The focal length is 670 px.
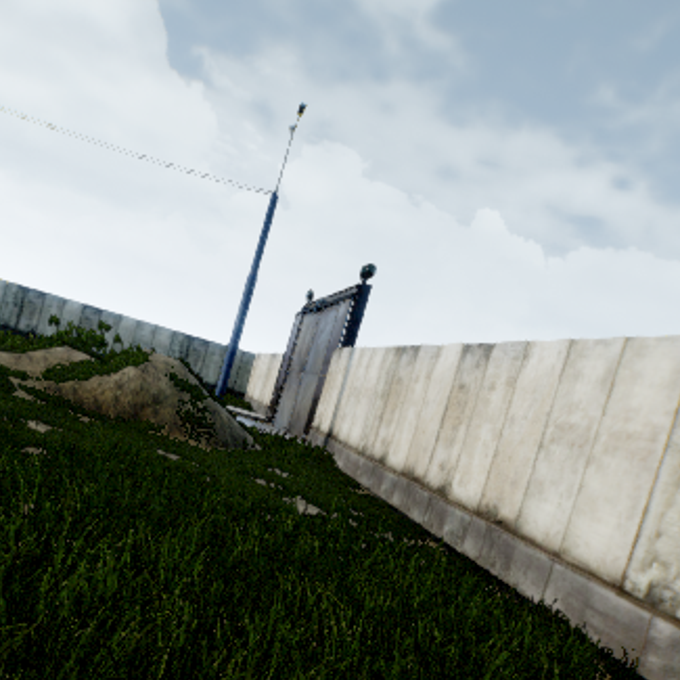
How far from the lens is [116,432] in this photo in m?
13.5

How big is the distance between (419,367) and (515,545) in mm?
6508

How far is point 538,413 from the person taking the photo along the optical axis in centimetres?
1019

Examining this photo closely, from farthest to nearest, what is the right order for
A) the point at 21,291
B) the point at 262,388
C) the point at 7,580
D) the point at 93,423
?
the point at 21,291, the point at 262,388, the point at 93,423, the point at 7,580

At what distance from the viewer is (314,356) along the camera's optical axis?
27.9 meters

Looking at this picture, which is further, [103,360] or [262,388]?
[262,388]

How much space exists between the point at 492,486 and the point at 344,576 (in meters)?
4.68

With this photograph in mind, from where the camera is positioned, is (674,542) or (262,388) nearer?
(674,542)

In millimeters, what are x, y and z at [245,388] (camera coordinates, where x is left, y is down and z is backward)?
(6662, 3583, -46306)

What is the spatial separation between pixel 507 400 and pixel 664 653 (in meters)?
5.18

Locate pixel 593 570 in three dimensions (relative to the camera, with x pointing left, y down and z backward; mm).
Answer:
(-3008, 2785, -7899)

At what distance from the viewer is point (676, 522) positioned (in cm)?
701

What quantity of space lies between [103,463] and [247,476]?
367 centimetres

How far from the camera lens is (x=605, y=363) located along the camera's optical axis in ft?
29.8

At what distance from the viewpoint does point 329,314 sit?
2775 cm

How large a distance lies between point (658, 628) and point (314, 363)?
2149cm

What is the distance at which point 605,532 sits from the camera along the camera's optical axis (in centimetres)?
793

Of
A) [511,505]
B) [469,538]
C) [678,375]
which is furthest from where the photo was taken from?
[469,538]

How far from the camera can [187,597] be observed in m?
4.90

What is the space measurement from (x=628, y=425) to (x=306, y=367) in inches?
846

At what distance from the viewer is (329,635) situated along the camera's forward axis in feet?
15.3

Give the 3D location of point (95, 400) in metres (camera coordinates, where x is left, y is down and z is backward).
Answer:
(5.98, 1.53, -15.86)
